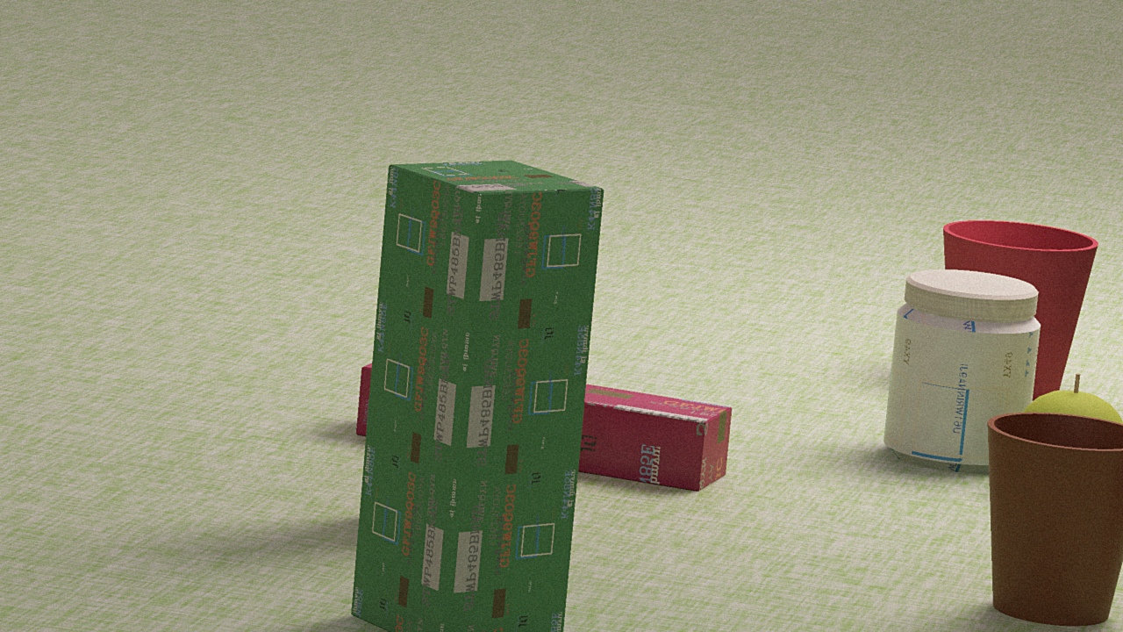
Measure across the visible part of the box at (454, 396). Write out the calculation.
Actual span ≈ 9.8 cm
Endpoints: (370, 389), (583, 407)
Span in pixels = sqrt((583 - 370)^2 + (407 - 389)^2) = 214 px
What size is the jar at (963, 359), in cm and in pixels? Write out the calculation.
Actual span ≈ 11.3 cm
Endpoints: (952, 470), (973, 271)
Span in pixels = sqrt((973 - 952)^2 + (470 - 271)^2) = 200 px
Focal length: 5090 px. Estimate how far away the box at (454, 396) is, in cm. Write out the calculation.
Depth = focal length * actual span / span in pixels = 5090 * 9.8 / 214 = 233.1 cm
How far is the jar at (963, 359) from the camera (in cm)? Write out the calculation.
Depth = focal length * actual span / span in pixels = 5090 * 11.3 / 200 = 287.6 cm
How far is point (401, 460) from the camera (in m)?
2.310
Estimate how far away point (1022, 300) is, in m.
2.752
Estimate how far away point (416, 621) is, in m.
2.306
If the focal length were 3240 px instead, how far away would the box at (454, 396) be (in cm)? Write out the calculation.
Depth = focal length * actual span / span in pixels = 3240 * 9.8 / 214 = 148.4 cm
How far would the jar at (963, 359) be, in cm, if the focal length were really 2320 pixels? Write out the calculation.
Depth = focal length * actual span / span in pixels = 2320 * 11.3 / 200 = 131.1 cm
